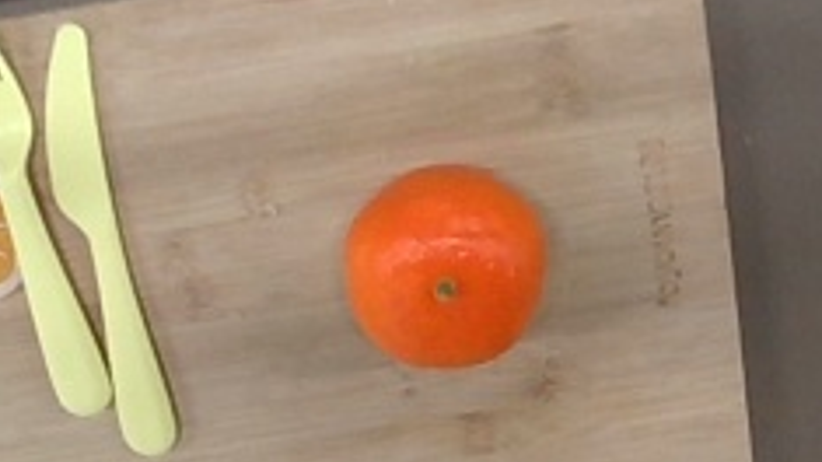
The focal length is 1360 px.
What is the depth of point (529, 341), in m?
0.540
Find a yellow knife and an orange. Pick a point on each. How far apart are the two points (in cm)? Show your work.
Yellow knife: at (75, 138), depth ≈ 51.2 cm
Orange: at (449, 250), depth ≈ 47.3 cm
Difference in the image plane ≈ 14.7 cm
Depth difference = 51.2 − 47.3 = 3.9 cm
Total distance = √(difference in the image plane² + depth difference²) = √(14.7² + 3.9²) = 15.2 cm
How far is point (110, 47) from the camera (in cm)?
50.7
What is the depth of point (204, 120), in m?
0.515
